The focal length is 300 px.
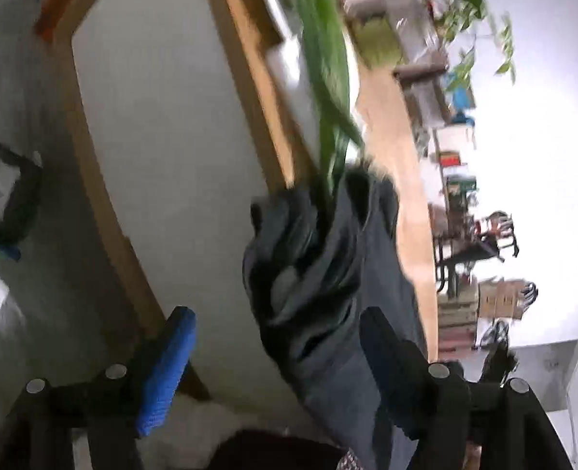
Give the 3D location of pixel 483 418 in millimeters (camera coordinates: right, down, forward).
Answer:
(56, 52, 59)

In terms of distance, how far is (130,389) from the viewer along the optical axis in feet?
0.20

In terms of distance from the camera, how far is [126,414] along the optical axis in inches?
2.04

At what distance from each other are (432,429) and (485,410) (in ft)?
0.08

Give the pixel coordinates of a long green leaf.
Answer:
(329, 62)

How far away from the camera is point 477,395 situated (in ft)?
0.21

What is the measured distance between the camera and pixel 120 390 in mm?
59

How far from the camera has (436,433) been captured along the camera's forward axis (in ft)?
0.16

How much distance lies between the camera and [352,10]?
1.046 ft

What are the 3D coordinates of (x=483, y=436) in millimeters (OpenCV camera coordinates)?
(57, 58, 56)

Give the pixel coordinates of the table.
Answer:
[242, 62]

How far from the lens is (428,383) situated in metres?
0.07

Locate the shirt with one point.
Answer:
(319, 270)

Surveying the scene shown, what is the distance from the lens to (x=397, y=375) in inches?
3.02
